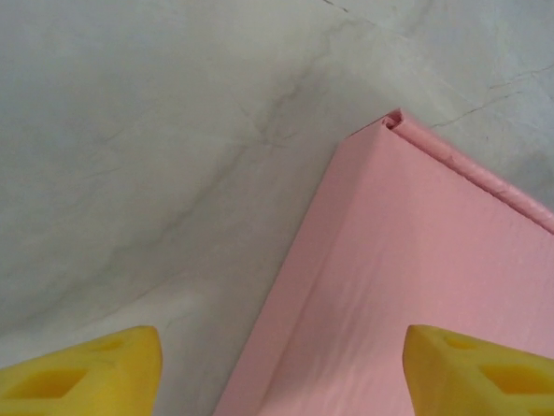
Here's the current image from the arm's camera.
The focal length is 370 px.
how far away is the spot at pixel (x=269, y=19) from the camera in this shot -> That's 0.150 metres.
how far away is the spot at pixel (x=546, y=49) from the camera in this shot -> That's 0.190 metres.
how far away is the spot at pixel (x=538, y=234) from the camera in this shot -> That's 0.132 metres.
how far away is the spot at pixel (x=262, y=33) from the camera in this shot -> That's 0.149 metres.
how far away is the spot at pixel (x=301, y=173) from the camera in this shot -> That's 0.151 metres.
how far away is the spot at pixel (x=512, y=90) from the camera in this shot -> That's 0.183 metres.
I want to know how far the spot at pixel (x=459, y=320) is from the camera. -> 0.120 metres.
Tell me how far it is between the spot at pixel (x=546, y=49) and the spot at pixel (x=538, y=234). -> roughly 0.119 metres
